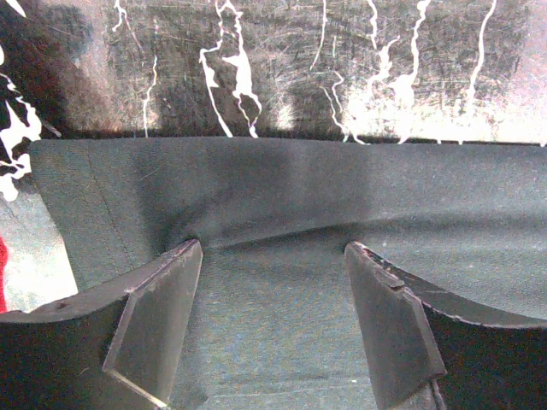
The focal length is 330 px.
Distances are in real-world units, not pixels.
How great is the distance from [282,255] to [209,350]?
0.068m

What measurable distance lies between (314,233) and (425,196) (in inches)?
2.07

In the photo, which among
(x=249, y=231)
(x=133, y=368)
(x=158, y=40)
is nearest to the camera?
(x=133, y=368)

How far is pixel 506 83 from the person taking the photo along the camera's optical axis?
13.6 cm

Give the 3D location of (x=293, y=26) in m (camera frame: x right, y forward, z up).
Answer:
(0.007, 0.124, 0.068)

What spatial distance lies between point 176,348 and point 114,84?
4.03 inches

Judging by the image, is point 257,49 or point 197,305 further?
point 197,305

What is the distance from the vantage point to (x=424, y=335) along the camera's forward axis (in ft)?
0.244

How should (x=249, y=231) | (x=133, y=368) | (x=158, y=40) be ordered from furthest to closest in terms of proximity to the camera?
(x=249, y=231), (x=158, y=40), (x=133, y=368)

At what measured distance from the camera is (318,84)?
0.431 feet

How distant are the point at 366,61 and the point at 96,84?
10.5cm

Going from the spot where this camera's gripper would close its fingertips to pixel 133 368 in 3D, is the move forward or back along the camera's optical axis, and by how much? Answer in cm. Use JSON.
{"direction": "back", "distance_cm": 6.4}

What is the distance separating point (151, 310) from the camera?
97 millimetres

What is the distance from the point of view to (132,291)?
86 millimetres

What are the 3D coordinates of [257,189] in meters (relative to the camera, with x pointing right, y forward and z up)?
(-0.007, 0.143, 0.008)

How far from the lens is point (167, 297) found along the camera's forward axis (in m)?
0.110

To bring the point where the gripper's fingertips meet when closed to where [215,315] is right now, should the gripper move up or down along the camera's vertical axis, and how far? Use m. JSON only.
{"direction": "down", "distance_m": 0.035}

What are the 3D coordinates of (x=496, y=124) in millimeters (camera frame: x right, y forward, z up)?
(95, 142, 36)

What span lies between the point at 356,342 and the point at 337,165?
9.9 cm

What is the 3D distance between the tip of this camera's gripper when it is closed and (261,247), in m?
0.008

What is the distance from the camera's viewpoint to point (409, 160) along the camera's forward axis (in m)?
0.144

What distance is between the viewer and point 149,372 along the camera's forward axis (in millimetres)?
96

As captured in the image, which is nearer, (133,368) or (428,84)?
(133,368)

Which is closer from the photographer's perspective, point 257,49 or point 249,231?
point 257,49

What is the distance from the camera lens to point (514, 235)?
0.161 metres

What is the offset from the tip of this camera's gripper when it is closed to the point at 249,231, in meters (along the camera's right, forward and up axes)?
(-0.009, 0.002, 0.009)

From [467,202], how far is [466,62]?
0.060 metres
